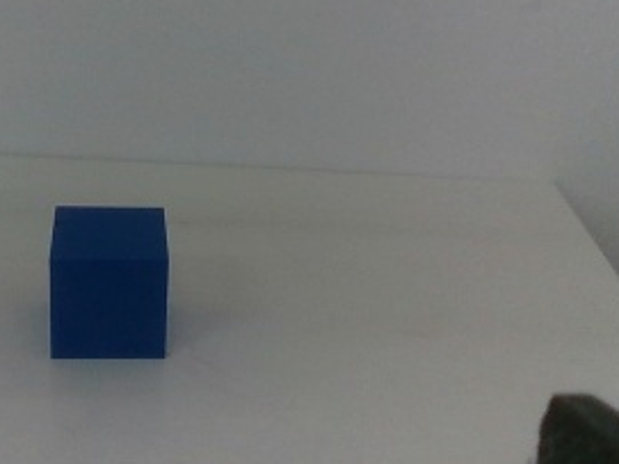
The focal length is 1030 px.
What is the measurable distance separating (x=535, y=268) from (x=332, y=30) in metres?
0.184

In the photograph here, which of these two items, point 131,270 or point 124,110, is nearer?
point 131,270

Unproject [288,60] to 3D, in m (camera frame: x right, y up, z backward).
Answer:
(-0.012, 0.106, -0.638)

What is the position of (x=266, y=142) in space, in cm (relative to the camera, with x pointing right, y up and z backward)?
(-2.7, 5.7, -66.2)

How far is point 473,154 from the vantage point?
67.4 centimetres

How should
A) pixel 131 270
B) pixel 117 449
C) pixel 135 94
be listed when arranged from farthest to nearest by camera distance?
pixel 135 94, pixel 131 270, pixel 117 449

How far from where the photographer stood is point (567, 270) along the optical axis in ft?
1.908

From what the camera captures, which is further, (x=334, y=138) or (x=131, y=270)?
(x=334, y=138)

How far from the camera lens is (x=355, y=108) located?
65.5cm

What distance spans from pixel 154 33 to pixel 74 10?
51 mm

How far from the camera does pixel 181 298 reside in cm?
50.9

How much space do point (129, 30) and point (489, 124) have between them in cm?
23.2

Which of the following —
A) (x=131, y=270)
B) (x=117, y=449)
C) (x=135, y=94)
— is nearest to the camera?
(x=117, y=449)

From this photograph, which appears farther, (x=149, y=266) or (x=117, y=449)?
(x=149, y=266)

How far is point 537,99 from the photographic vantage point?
2.166 feet

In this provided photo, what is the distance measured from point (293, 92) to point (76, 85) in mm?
137

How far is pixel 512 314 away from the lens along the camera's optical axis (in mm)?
531

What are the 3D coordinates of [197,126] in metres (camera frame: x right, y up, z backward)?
(-0.071, 0.067, -0.654)

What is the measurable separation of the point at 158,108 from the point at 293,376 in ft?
0.822

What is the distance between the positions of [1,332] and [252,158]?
0.813ft

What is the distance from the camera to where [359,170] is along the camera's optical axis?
0.674 metres

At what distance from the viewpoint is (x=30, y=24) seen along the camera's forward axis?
2.016 feet

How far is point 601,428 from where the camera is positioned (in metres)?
0.111
